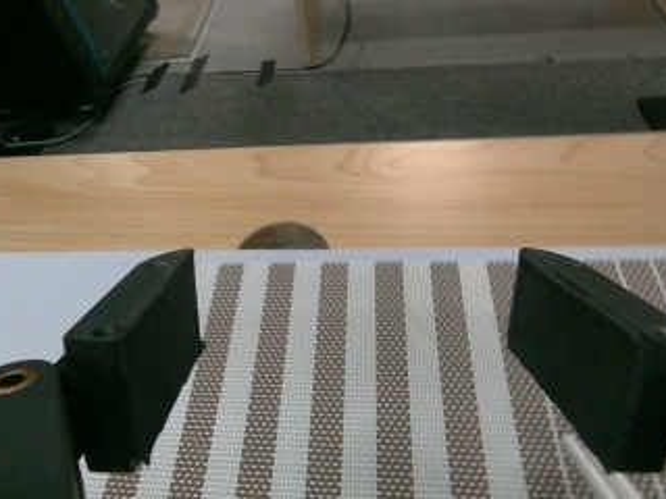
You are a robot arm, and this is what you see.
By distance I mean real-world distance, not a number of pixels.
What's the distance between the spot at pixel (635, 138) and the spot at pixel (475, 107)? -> 1.12 metres
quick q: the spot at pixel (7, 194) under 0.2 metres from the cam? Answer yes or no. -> no
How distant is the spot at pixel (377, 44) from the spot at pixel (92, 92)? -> 0.93 metres
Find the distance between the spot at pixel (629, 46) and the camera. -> 1.39 metres
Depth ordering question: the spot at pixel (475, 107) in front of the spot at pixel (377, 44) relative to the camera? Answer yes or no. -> yes
